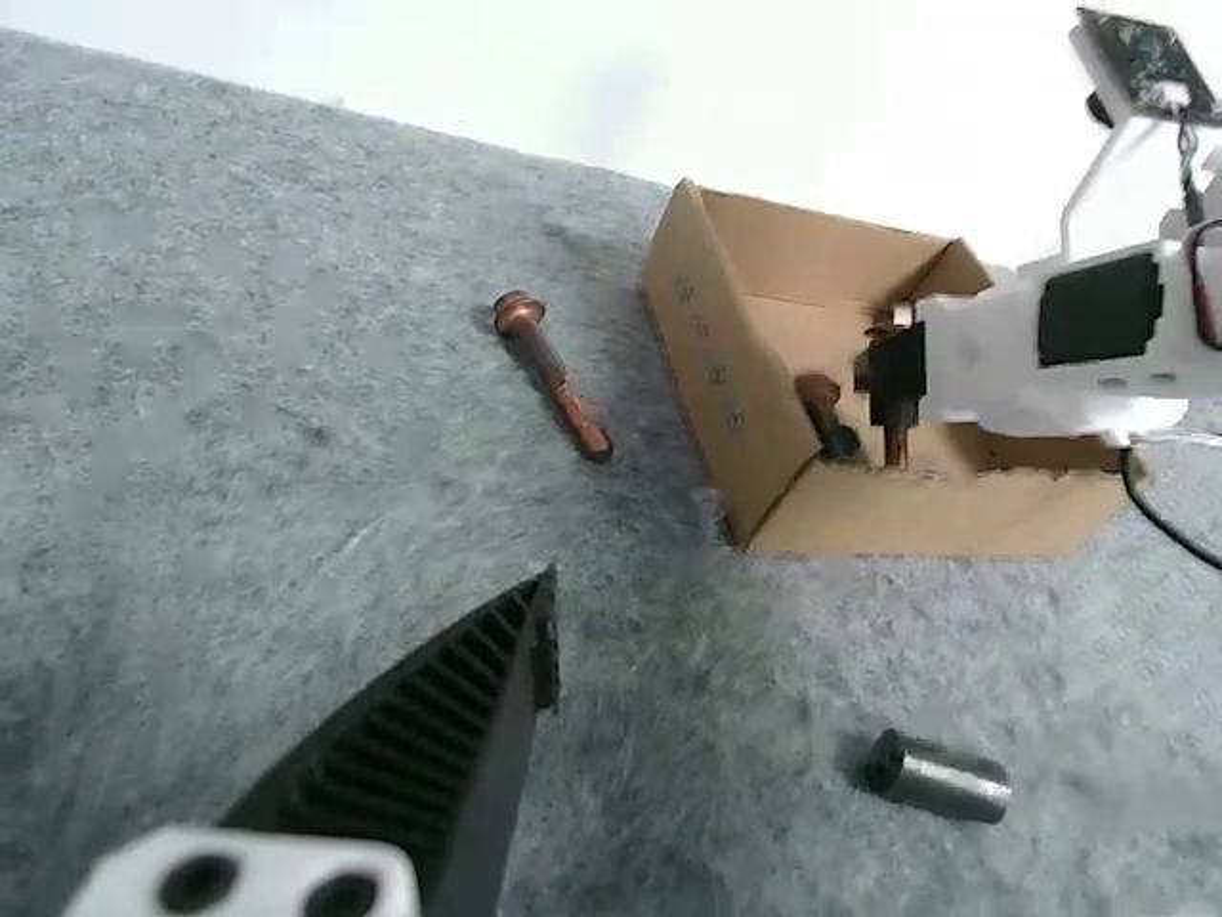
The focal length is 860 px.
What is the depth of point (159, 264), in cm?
29.1
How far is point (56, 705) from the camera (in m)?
0.184
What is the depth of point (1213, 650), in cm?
33.0
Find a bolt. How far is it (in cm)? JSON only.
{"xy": [554, 373], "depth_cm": 30.6}
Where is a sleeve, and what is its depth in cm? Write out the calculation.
Location: (936, 772)
Endpoints: (926, 809), (945, 747)
Apparent size = √((945 - 926)² + (809 - 747)²) = 65 px
True size ≈ 1.7 cm
Depth = focal length × true size / apparent size = 860 × 1.7 / 65 = 22.5 cm
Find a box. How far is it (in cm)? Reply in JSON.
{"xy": [736, 373], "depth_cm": 29.3}
